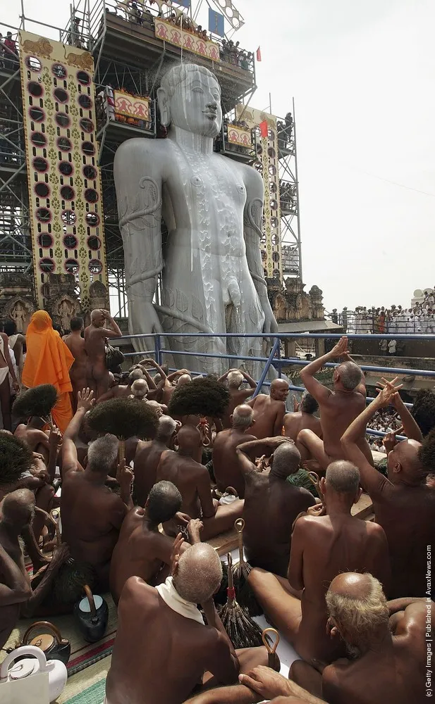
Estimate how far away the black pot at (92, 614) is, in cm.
219.1
